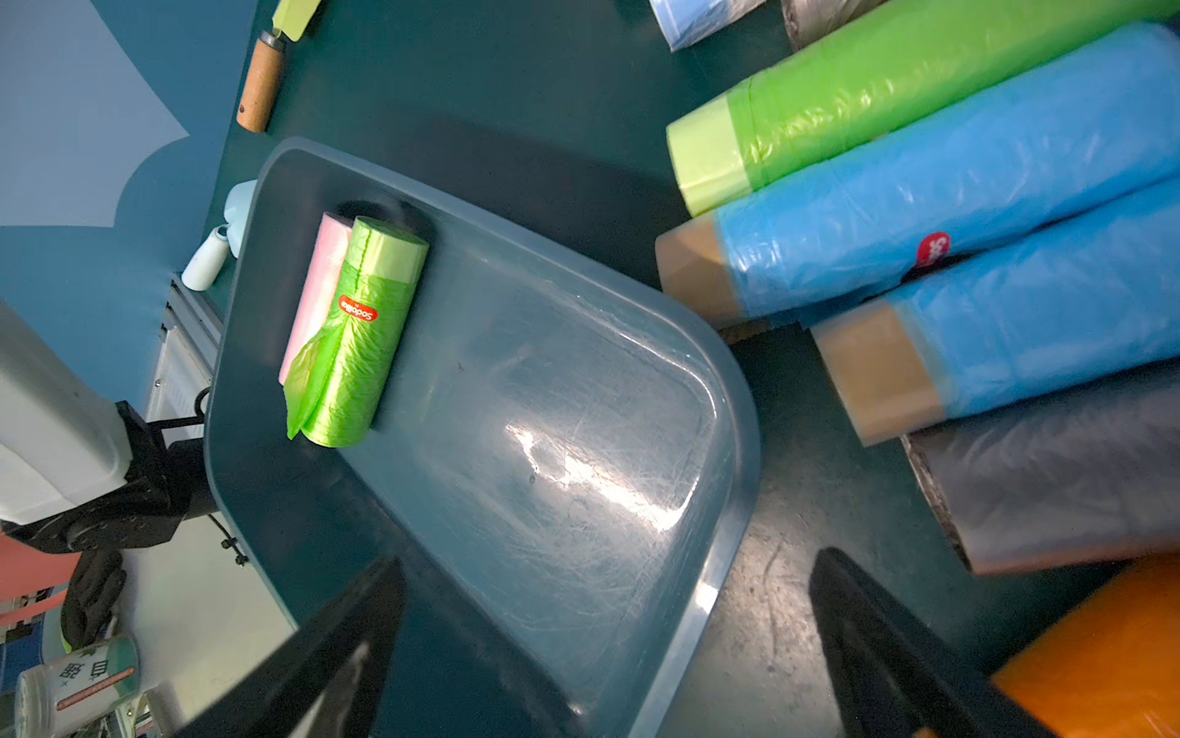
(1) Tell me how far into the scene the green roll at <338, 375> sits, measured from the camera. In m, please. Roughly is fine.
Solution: roughly 0.28 meters
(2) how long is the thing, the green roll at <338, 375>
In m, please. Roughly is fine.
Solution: roughly 0.15 meters
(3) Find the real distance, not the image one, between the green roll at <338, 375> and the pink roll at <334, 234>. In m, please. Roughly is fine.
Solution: roughly 0.09 meters
